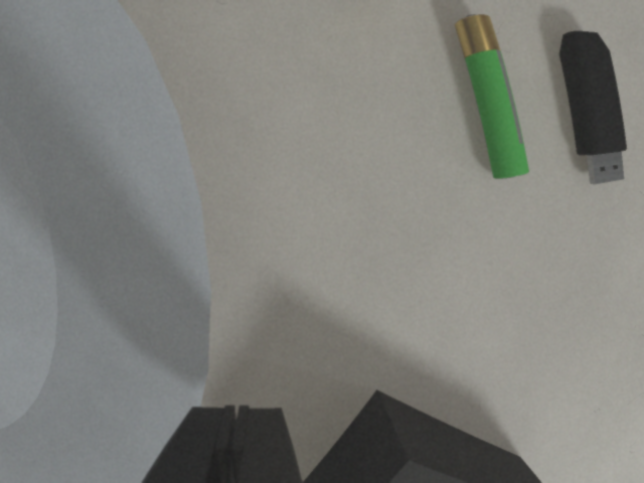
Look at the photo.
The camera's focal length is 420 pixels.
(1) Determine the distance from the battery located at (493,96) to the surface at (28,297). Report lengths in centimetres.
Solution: 13.9 centimetres
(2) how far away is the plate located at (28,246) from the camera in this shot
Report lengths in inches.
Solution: 3.7 inches
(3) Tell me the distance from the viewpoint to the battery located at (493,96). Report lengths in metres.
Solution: 0.096 metres
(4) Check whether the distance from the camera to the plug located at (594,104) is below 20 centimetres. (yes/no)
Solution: Yes
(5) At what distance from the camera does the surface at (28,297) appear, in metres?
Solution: 0.097 metres
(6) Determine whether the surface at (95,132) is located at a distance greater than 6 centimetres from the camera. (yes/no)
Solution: Yes
